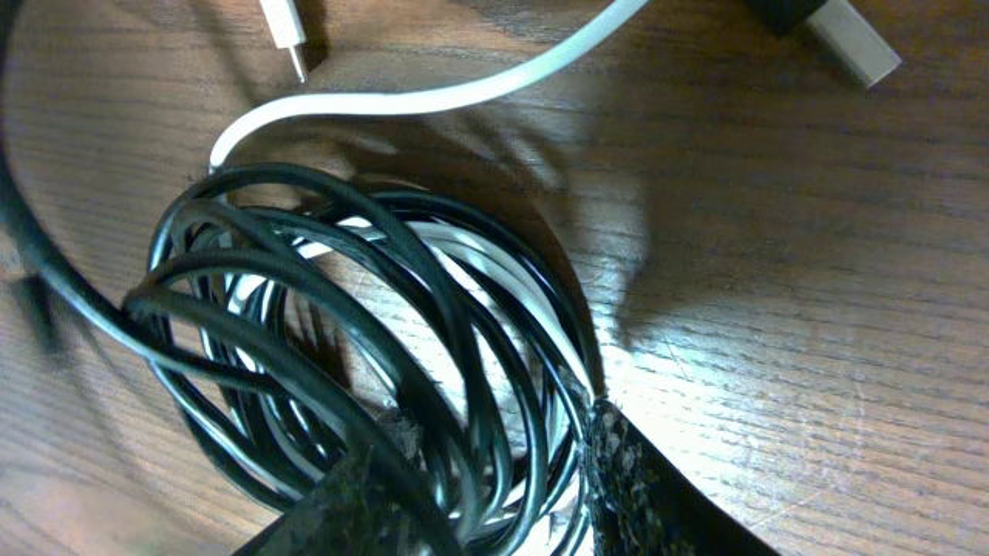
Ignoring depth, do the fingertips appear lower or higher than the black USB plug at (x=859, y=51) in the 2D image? lower
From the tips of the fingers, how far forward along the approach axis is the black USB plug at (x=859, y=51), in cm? 1.3
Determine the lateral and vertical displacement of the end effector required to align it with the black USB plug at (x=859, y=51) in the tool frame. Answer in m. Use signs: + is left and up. [-0.057, 0.071]
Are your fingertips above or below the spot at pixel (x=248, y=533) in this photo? above
